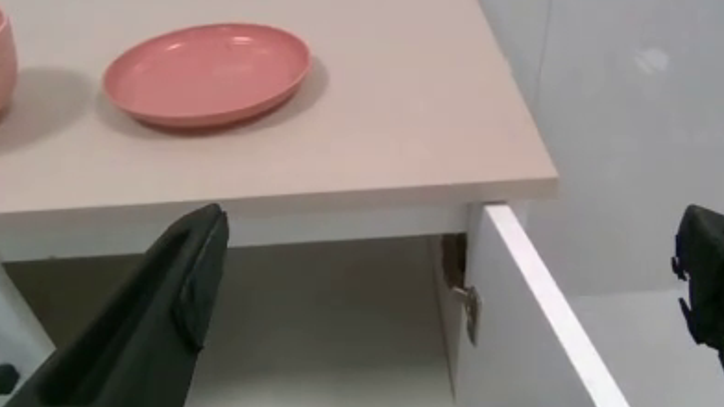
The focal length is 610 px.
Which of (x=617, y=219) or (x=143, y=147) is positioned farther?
(x=617, y=219)

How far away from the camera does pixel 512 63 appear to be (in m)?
1.00

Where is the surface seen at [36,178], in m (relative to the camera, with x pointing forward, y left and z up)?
(0.430, 0.221, 0.016)

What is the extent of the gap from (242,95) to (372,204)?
174 millimetres

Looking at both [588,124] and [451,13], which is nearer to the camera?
[451,13]

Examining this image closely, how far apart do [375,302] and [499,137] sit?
15.63 inches

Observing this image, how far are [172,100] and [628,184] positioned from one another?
956 millimetres

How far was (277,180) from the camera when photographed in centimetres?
40.7

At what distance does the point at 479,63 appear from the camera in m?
0.52

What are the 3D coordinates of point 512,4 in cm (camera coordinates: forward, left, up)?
(93.4, -23.1, 30.6)

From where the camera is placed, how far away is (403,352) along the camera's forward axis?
713mm

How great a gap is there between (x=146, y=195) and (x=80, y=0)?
409 millimetres

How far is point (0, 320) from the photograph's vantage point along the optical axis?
1.587ft

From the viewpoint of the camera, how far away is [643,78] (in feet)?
3.34

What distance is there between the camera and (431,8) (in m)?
0.62

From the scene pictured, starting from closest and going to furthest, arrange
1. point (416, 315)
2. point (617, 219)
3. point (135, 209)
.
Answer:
1. point (135, 209)
2. point (416, 315)
3. point (617, 219)

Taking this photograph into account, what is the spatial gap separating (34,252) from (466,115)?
0.32 metres

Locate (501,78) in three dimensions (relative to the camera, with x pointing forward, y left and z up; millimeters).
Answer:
(494, -113, 102)

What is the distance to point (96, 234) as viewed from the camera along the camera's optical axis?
410 millimetres

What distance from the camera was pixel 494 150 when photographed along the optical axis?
0.41m

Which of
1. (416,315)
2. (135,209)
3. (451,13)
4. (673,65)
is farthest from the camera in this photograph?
(673,65)

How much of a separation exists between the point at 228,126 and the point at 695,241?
0.40 m
